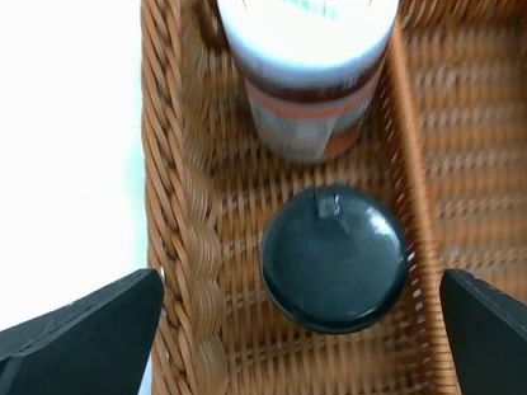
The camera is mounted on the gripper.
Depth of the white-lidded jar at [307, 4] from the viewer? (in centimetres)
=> Approximately 16 cm.
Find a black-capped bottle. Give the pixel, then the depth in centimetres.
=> [333, 258], 13 cm
